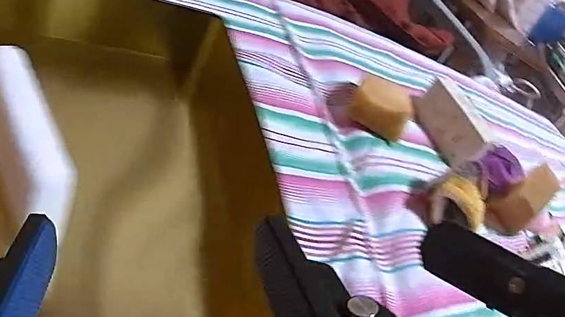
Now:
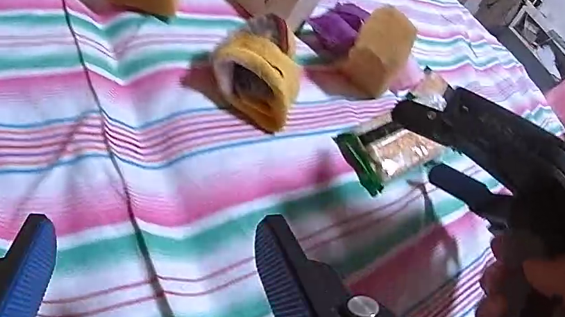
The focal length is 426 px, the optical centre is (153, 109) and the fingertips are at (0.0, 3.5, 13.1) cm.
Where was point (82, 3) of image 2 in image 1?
[328, 113]
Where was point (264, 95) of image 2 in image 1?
[461, 227]
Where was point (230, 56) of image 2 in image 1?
[447, 192]
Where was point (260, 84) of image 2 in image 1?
[462, 218]
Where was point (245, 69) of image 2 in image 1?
[455, 204]
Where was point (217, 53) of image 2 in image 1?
[436, 186]
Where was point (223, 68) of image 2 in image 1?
[439, 200]
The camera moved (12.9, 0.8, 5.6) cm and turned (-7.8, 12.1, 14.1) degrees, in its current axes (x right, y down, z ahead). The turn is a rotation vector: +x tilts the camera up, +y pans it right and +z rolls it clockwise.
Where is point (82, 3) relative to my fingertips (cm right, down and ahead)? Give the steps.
In image 1: (328, 113)
Lens distortion: too large to triangulate
Depth by eye ≈ 33.3 cm
Right of the camera ≈ -5.8 cm
Down from the camera ≈ -8.5 cm
Offset = (right, down, depth) - fingertips = (-5.8, -8.5, 33.3) - (0.0, 3.5, 13.1) = (-5.8, -12.0, 20.2) cm
Is that point where the fingertips would close? no
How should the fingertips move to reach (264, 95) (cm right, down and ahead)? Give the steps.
In image 1: (461, 227)
Lens distortion: too large to triangulate
Depth by eye ≈ 27.8 cm
Right of the camera ≈ 7.4 cm
Down from the camera ≈ -0.9 cm
Offset = (right, down, depth) - fingertips = (7.4, -0.9, 27.8) - (0.0, 3.5, 13.1) = (7.4, -4.4, 14.7) cm
Is that point where the fingertips would close? no
